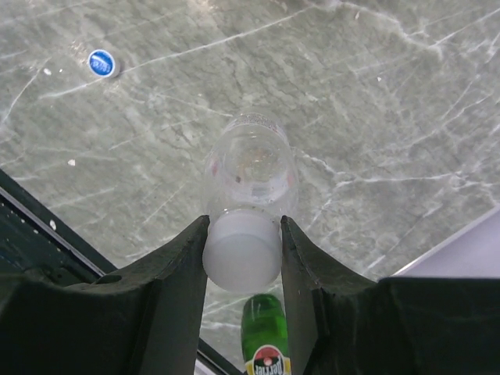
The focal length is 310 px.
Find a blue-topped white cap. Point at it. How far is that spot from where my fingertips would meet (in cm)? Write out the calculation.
Where the fingertips would meet: pixel (244, 223), depth ~ 14.9 cm
Blue-topped white cap: pixel (101, 62), depth ~ 34.5 cm
Ahead = object depth - fingertip depth = 34.5 - 14.9 = 19.6 cm
Right of the fingertips ~ -16.9 cm
Down from the fingertips ~ -15.9 cm
Distance = sqrt(ahead**2 + right**2 + down**2) = sqrt(19.6**2 + (-16.9)**2 + (-15.9)**2) = 30.4 cm
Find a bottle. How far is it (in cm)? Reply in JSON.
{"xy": [264, 337], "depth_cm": 38.8}
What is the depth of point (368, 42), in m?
0.358
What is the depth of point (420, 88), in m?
0.381
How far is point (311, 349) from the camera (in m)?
0.066
